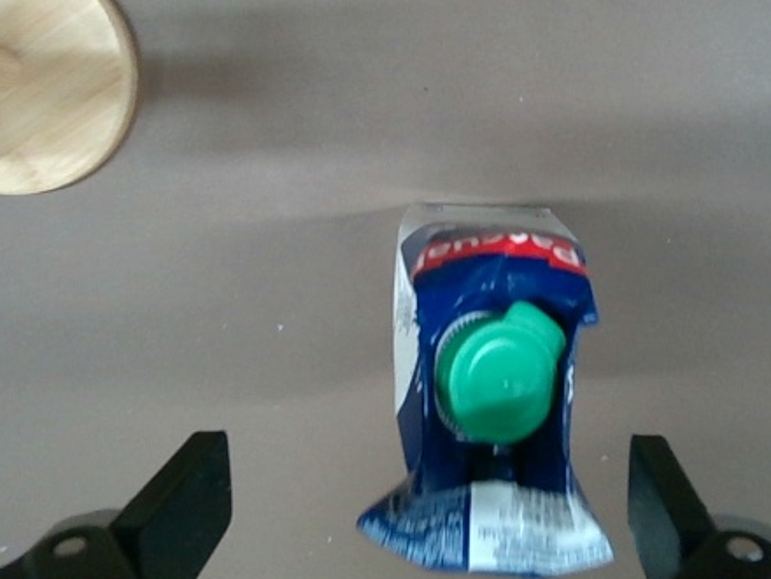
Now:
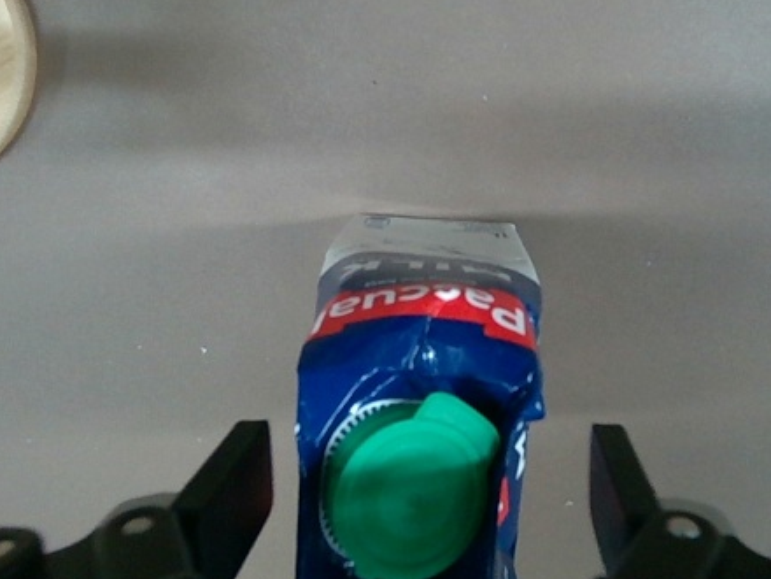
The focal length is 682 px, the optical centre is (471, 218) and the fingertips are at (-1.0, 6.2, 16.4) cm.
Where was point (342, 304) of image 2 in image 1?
[437, 249]
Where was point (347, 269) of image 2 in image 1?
[430, 230]
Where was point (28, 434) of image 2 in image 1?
[129, 405]
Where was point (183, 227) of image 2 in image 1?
[261, 219]
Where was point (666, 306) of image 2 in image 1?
[685, 279]
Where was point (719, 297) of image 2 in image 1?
[732, 270]
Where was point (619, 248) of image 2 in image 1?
[641, 228]
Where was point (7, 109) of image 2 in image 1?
[115, 121]
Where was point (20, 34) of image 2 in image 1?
[125, 57]
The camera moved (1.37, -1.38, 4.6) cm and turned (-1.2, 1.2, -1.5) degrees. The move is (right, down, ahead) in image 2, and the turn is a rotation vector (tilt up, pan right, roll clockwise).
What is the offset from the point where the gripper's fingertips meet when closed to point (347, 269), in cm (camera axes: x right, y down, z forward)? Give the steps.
Same point in image 1: (430, 230)
Lens distortion: small
With the camera's turn undone = (430, 230) rotated by (1.2, -1.2, 1.5) degrees = (416, 214)
Disparity in x = 416 - 347 = 69 px
Pixels from centre = 416 - 471 = -55 px
Depth = (focal length * move right - pixels from centre * move ahead) / disparity = (682 * 1.37 - (-55) * 4.6) / 69 = (934.34 - (-253)) / 69 = 1187.34 / 69 = 17.2 cm
Right of the camera = (x - centre x) * depth / focal length = (347 - 471) * 17.2 / 682 = -3.1 cm
Down from the camera = (y - centre y) * depth / focal length = (269 - 218) * 17.2 / 682 = 1.3 cm
From the fingertips = (right, down, depth) - fingertips = (-3.1, 1.3, 17.2) - (-1.0, 6.2, 16.4) = (-2.1, -4.9, 0.8) cm
Between the fingers? no
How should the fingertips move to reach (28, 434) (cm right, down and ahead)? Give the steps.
Same point in image 1: (129, 405)
Lens distortion: small
With the camera's turn undone = (129, 405) rotated by (1.2, -1.2, 1.5) degrees = (108, 382)
Disparity in x = 108 - 28 = 80 px
Pixels from centre = 108 - 471 = -363 px
Depth = (focal length * move right - pixels from centre * move ahead) / disparity = (682 * 1.37 - (-363) * 4.6) / 80 = (934.34 - (-1669.8)) / 80 = 2604.14 / 80 = 32.6 cm
Right of the camera ~ -21.5 cm
Down from the camera ~ 10.4 cm
From the fingertips = (right, down, depth) - fingertips = (-21.5, 10.4, 32.6) - (-1.0, 6.2, 16.4) = (-20.5, 4.2, 16.2) cm
Between the fingers? no
